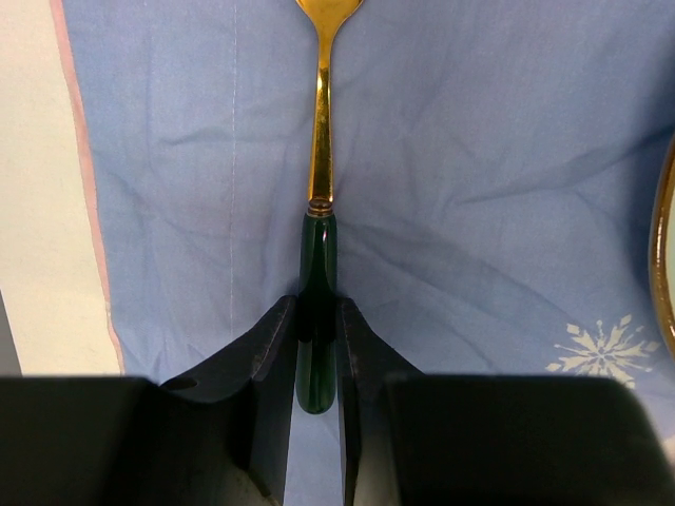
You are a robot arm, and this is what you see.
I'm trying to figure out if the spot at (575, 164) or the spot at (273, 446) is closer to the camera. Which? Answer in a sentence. That's the spot at (273, 446).
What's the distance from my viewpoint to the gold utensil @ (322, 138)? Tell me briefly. 12.2 centimetres.
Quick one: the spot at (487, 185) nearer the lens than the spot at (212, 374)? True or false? False.
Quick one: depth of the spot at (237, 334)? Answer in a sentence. It's 16.1 centimetres away.
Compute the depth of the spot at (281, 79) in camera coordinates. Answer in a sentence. I'd say 12.1 centimetres.
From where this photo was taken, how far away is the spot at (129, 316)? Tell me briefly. Estimated at 16.7 centimetres.
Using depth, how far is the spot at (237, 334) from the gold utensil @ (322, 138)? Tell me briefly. About 8.3 centimetres.
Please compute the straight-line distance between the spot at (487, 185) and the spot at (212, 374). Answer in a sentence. I get 9.4 centimetres.
